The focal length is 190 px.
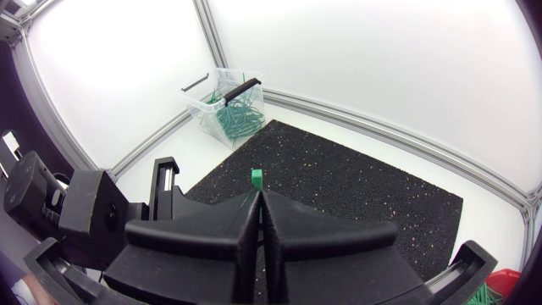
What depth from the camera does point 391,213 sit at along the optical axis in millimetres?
295

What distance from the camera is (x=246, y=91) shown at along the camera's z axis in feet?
1.75

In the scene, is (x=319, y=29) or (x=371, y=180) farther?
(x=319, y=29)

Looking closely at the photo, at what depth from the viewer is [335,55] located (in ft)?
1.47

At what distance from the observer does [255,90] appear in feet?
1.71

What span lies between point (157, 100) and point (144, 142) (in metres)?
0.18

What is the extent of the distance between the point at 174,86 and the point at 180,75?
0.05 metres

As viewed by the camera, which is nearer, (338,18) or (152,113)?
(338,18)

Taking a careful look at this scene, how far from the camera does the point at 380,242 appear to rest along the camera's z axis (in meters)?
0.03

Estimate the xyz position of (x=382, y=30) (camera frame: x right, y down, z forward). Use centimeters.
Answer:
(26.5, -25.1, 31.2)

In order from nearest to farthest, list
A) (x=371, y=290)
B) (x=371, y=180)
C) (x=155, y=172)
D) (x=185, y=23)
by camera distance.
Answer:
(x=371, y=290) < (x=155, y=172) < (x=371, y=180) < (x=185, y=23)

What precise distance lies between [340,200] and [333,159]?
112 millimetres

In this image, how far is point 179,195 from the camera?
13.4cm

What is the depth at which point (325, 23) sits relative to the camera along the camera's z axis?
0.40 m

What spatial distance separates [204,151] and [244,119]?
0.537 feet

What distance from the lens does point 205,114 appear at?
1.706 ft

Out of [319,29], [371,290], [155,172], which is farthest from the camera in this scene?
[319,29]

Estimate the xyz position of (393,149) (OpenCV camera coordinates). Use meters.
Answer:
(0.340, 0.017, 0.419)

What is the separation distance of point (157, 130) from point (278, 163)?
0.55 metres

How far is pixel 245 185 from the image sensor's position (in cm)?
44.4

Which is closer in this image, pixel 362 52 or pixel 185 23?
pixel 362 52

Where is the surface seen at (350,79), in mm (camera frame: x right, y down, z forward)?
(236, -173, 464)

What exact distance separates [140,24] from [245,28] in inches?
15.92
